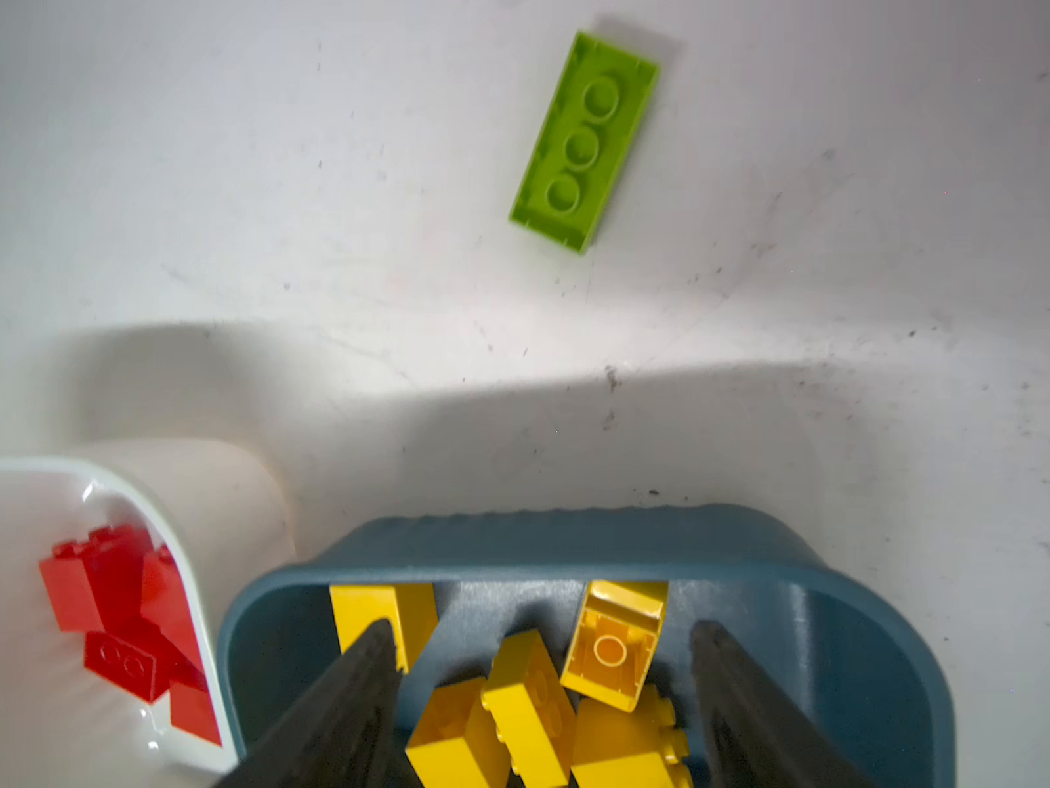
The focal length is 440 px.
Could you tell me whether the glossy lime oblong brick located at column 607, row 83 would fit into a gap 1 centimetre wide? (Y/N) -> N.
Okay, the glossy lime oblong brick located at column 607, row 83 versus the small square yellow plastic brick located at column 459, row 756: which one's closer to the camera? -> The glossy lime oblong brick is closer to the camera.
